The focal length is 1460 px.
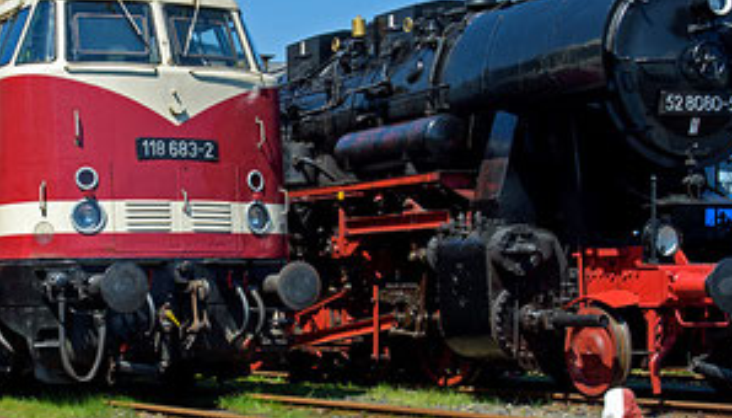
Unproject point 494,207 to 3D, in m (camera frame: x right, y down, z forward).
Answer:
(1.05, -0.01, 12.19)

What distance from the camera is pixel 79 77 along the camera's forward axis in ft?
36.5

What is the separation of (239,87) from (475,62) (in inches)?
84.0

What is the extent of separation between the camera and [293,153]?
50.7 feet

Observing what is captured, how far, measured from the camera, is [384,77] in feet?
46.7

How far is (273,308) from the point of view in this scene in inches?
471

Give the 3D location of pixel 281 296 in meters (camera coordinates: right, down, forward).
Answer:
(-0.67, 0.69, 11.52)

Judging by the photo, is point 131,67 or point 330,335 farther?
point 330,335

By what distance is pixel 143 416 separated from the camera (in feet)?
36.2

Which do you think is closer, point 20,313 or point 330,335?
point 20,313

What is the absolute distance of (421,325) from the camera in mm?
13254

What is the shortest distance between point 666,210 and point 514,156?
4.79 feet

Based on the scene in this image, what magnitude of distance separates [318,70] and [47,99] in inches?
207

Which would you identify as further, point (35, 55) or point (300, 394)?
point (300, 394)

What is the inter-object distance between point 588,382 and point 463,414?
1.81 m

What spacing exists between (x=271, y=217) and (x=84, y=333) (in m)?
1.93

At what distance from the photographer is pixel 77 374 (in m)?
11.2

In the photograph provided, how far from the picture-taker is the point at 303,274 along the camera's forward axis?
1163 cm

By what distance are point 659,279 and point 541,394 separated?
72.2 inches

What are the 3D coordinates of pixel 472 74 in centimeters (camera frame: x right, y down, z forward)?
(91, -115, 1274)

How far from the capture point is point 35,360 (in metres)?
11.2
